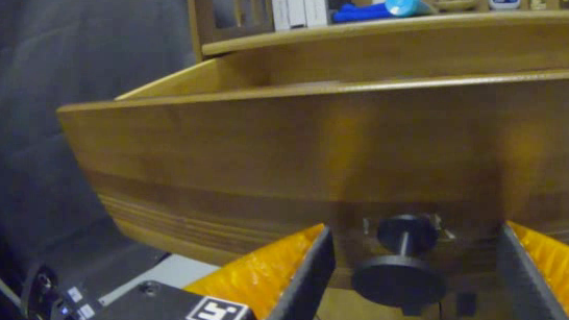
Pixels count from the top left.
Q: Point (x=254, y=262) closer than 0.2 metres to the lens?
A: Yes.
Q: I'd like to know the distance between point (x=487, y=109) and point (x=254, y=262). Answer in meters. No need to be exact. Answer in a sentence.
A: The Euclidean distance from point (x=487, y=109) to point (x=254, y=262) measures 0.11 metres.
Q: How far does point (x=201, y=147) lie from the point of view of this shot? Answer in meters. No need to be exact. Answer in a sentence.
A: Seen from the camera, point (x=201, y=147) lies at a depth of 0.17 metres.
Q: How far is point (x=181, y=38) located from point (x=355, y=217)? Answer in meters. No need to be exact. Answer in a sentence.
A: In the real scene, point (x=181, y=38) and point (x=355, y=217) are separated by 1.15 metres, point to point.
